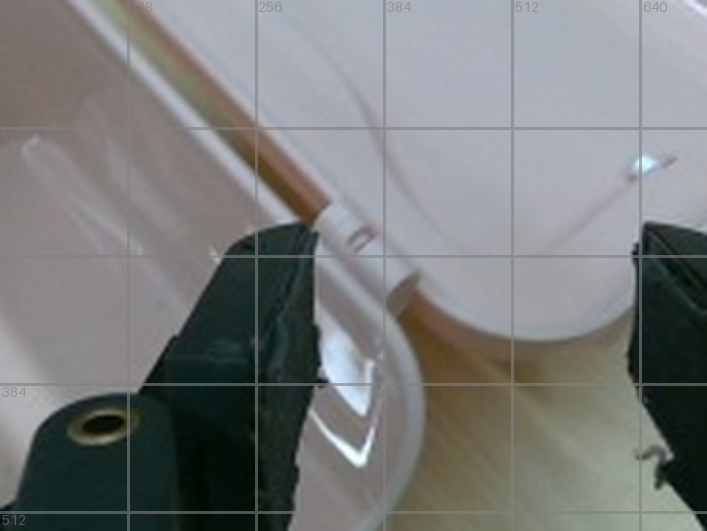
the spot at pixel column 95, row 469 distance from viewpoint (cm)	7
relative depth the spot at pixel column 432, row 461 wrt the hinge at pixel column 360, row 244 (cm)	11
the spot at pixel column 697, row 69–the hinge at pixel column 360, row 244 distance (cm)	13
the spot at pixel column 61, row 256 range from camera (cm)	28
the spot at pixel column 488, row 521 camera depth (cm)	24
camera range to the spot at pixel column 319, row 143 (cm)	17
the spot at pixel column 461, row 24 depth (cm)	22
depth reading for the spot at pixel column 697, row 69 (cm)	22
